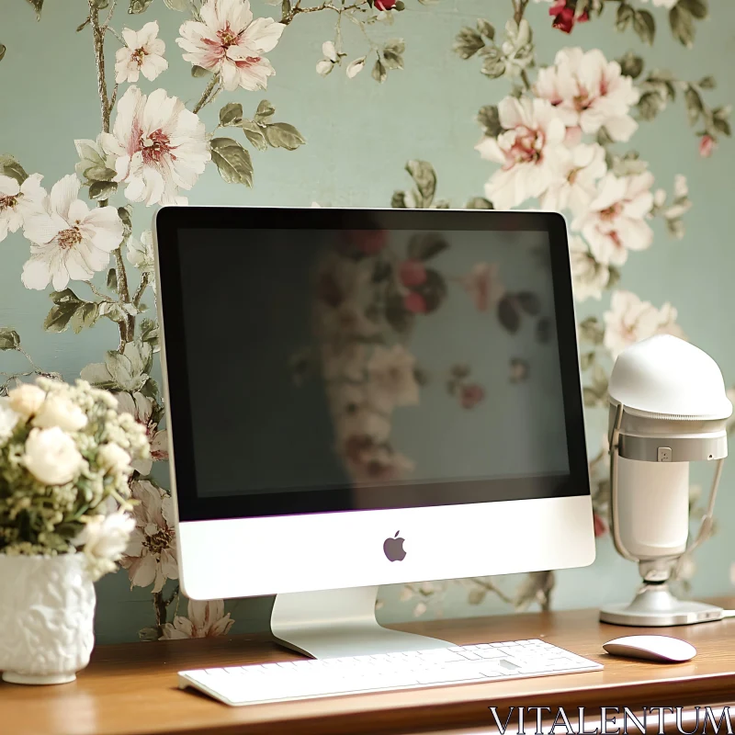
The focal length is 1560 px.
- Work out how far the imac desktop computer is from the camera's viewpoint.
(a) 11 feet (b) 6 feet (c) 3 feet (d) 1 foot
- (b)
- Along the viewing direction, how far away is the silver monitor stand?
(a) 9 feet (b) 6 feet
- (b)
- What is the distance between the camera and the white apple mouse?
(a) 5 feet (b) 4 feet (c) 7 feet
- (a)
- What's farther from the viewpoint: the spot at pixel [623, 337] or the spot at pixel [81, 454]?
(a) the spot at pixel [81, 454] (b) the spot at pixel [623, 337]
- (b)
